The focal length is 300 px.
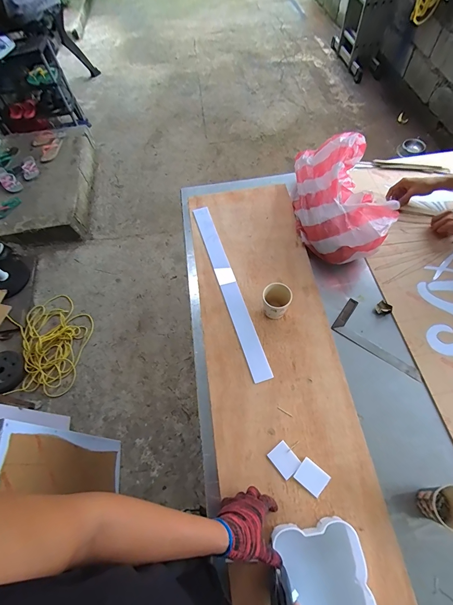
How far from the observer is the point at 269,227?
0.976 meters

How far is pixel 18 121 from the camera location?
2.144 metres

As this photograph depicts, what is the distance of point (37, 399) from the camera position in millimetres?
1510

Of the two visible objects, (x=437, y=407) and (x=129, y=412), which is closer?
(x=437, y=407)

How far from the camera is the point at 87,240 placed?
6.125 ft

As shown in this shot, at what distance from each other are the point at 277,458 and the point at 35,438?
68.0 cm

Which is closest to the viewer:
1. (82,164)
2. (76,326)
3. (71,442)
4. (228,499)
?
(228,499)

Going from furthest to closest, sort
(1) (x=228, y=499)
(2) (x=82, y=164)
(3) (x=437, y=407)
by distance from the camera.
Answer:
(2) (x=82, y=164), (3) (x=437, y=407), (1) (x=228, y=499)

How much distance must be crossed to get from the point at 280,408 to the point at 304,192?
63.1 cm

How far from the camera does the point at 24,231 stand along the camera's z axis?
1797 millimetres

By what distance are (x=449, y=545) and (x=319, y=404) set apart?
34.3 cm

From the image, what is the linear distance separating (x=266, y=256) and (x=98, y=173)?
177.6cm

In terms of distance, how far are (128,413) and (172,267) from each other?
841 millimetres

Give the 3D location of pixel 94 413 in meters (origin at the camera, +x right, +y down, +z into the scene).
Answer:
(-0.651, 0.545, 1.480)

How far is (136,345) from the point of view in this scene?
161.7 centimetres

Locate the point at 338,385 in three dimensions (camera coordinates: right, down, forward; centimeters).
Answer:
(27.1, 20.2, 73.0)

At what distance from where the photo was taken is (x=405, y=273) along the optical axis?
0.893m

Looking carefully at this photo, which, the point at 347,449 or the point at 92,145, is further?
the point at 92,145

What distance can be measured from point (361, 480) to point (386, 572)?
15.1 cm

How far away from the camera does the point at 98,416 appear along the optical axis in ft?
4.831

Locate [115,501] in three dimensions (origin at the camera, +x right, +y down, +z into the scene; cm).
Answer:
(-14.8, 26.4, 39.9)

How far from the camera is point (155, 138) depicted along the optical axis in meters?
2.324

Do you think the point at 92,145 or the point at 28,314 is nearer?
the point at 28,314
